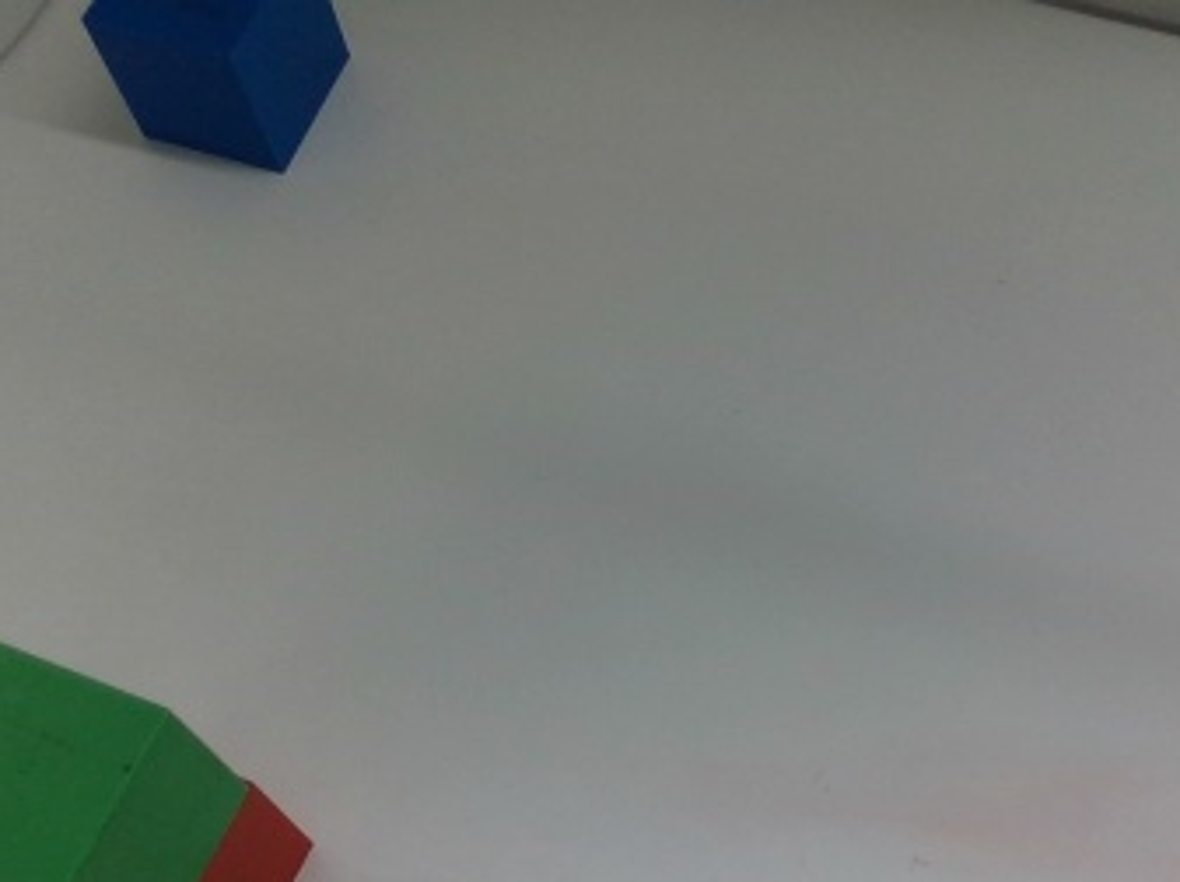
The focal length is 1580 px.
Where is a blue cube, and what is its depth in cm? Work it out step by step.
Position in the image: (222, 64)
Endpoints: (117, 85), (330, 85)
Apparent size = 330 − 117 = 213 px
Actual size ≈ 6.5 cm
Distance = focal length × actual size ÷ apparent size = 1580 × 6.5 ÷ 213 = 48.2 cm
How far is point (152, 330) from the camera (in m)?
0.481
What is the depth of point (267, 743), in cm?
42.1
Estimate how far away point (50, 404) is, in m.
0.472
